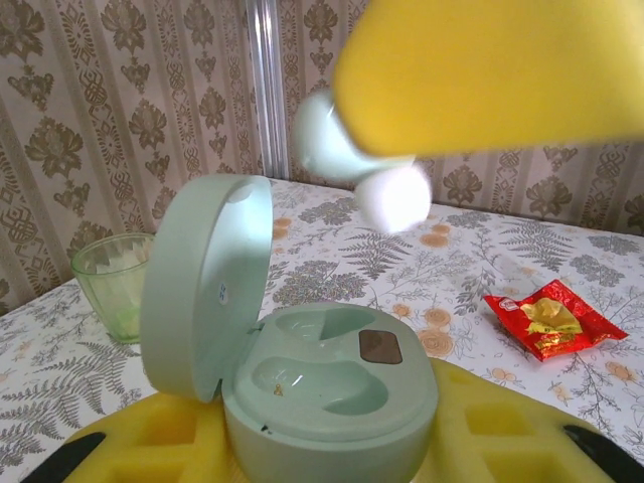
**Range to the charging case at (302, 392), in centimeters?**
About 6.6 centimeters from the camera.

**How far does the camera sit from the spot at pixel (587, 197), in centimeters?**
About 62.2 centimeters.

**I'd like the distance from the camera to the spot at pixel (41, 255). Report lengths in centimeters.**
Its depth is about 48.5 centimeters.

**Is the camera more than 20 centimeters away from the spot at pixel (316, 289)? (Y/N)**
Y

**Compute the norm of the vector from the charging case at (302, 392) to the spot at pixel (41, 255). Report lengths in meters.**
About 0.546 meters, straight-line.

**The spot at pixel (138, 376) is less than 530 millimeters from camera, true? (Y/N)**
Y

